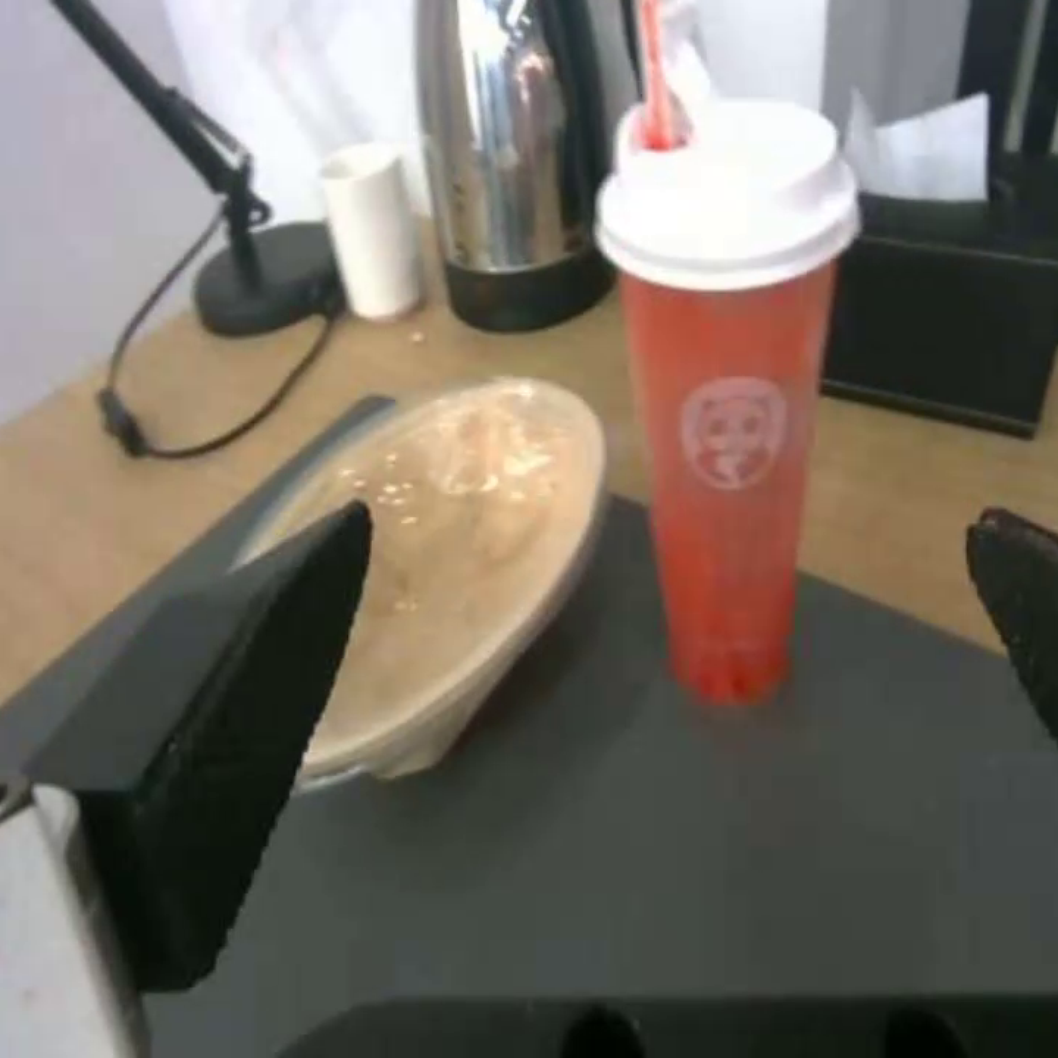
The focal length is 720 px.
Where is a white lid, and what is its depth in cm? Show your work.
Location: (747, 207)
Edges: (600, 194), (855, 194)
Size in the image = 855 - 600 = 255 px
Actual size: about 8.5 cm
Distance from the camera = focal length * actual size / size in the image = 720 * 8.5 / 255 = 24.0 cm
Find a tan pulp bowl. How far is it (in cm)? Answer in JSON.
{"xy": [476, 479], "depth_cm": 39.8}
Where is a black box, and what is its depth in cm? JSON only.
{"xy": [957, 291], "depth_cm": 42.6}
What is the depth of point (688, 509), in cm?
28.1
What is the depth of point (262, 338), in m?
0.634
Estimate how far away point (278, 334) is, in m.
0.640
